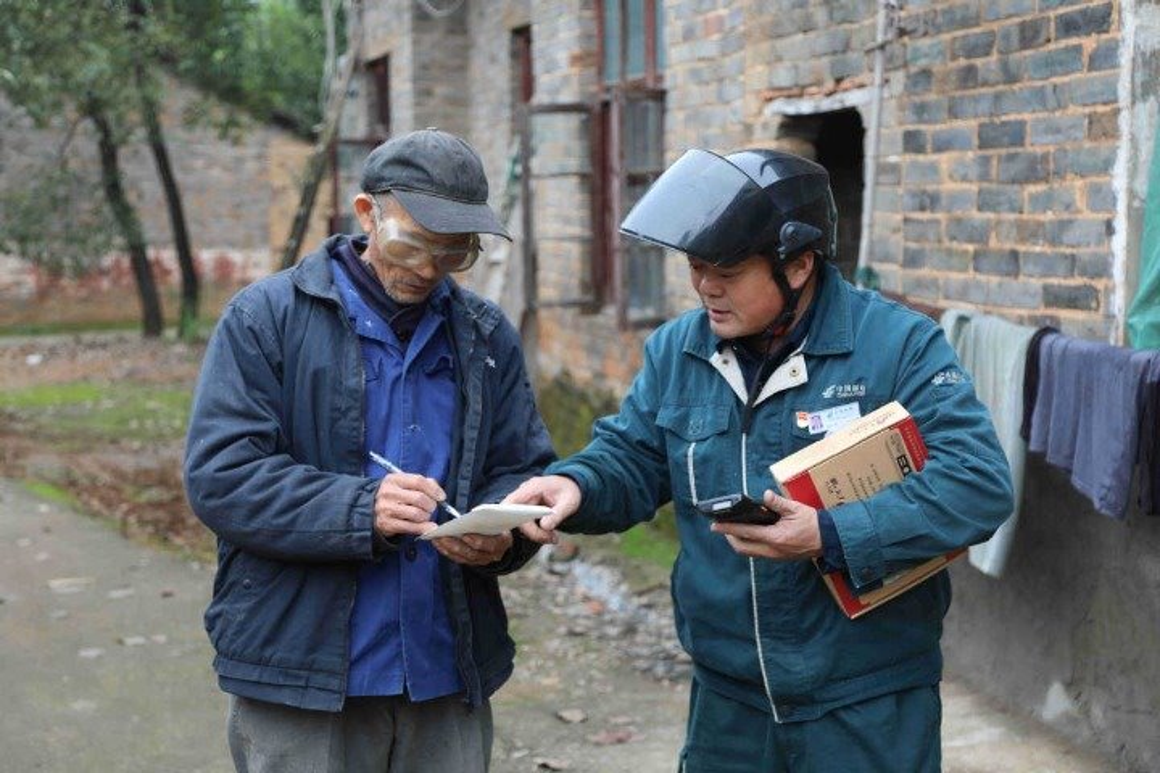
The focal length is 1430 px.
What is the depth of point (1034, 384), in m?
4.473
